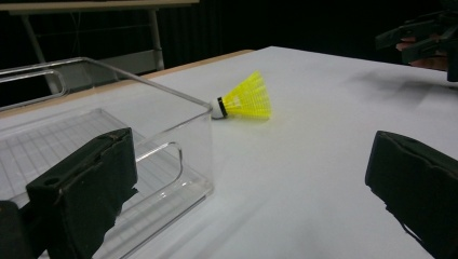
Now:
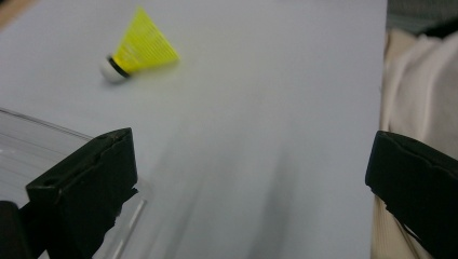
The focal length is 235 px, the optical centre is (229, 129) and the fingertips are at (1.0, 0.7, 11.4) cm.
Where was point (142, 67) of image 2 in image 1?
[239, 113]
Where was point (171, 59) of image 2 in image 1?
[264, 115]
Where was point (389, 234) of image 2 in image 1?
out of view
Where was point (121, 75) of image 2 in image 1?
[222, 114]
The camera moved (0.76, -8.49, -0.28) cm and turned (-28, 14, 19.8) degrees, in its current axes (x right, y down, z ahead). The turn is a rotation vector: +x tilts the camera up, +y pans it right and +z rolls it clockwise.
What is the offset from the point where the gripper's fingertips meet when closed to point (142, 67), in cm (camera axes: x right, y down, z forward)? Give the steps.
Same point in image 1: (239, 113)
Lens distortion: small
Without the rotation = (239, 113) rotated by (28, -14, -19.8) degrees = (147, -9)
Shift in y = -9 - 67 = -76 px
Pixels from centre = -9 - 129 = -138 px
Depth = (focal length * move down - pixels from centre * move ahead) / shift = (235 * (-8.49) - (-138) * (-0.28)) / (-76) = (-1995.15 - 38.64) / (-76) = -2033.79 / (-76) = 26.8 cm
Right of the camera ≈ -10.0 cm
Down from the camera ≈ -7.2 cm
From the fingertips = (right, down, depth) - fingertips = (-10.0, -7.2, 26.8) - (1.0, 0.7, 11.4) = (-11.0, -7.9, 15.4) cm
Would closing now pinch that exact spot? no
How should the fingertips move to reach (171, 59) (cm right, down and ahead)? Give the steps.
Same point in image 1: (264, 115)
Lens distortion: small
Without the rotation = (264, 115) rotated by (28, -14, -19.8) degrees = (177, -15)
Shift in y = -15 - 59 = -74 px
Pixels from centre = -15 - 129 = -144 px
Depth = (focal length * move down - pixels from centre * move ahead) / shift = (235 * (-8.49) - (-144) * (-0.28)) / (-74) = (-1995.15 - 40.32) / (-74) = -2035.47 / (-74) = 27.5 cm
Right of the camera = (x - centre x) * depth / focal length = (171 - 229) * 27.5 / 235 = -6.8 cm
Down from the camera = (y - centre y) * depth / focal length = (59 - 129) * 27.5 / 235 = -8.2 cm
From the fingertips = (right, down, depth) - fingertips = (-6.8, -8.2, 27.5) - (1.0, 0.7, 11.4) = (-7.8, -8.9, 16.1) cm
Would closing now pinch that exact spot? no
